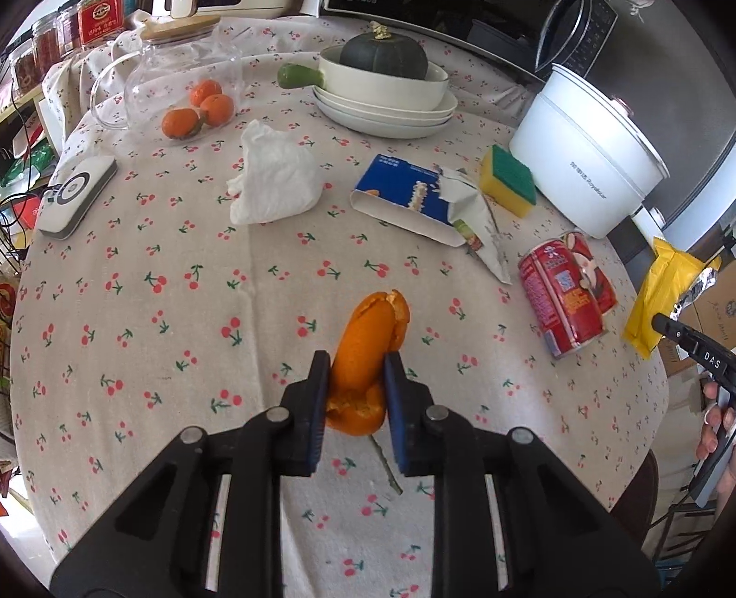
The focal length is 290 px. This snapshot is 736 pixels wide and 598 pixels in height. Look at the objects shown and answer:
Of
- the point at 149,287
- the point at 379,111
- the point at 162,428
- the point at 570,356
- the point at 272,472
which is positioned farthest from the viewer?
the point at 379,111

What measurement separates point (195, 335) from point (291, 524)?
0.119 m

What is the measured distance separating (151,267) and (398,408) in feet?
0.576

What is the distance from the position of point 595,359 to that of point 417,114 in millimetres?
297

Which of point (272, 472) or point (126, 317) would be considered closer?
point (272, 472)

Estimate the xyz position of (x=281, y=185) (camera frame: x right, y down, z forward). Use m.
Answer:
(-0.054, -0.071, 0.162)

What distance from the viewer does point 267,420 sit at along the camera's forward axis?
0.240 ft

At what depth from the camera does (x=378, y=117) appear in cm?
23.7

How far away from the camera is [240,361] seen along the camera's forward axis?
14.4 centimetres

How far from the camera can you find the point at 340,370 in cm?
11.0

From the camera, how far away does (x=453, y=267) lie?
0.218 metres

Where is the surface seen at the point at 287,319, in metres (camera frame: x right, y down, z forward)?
(-0.047, 0.012, 0.164)

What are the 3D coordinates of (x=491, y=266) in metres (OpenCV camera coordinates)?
(0.094, -0.024, 0.202)

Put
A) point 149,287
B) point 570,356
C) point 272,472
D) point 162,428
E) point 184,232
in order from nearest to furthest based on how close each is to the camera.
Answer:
point 272,472 → point 162,428 → point 149,287 → point 184,232 → point 570,356

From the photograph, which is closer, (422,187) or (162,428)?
(162,428)

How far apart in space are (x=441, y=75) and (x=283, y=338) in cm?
32.6

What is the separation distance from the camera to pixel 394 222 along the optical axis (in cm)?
21.5

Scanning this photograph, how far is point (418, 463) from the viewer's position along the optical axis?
6.5 cm

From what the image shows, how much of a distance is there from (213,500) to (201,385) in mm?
92

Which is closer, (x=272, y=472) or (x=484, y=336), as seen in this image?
(x=272, y=472)

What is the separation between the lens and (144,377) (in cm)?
12.2

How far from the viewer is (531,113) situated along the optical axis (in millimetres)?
287

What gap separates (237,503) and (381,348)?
3.22 inches
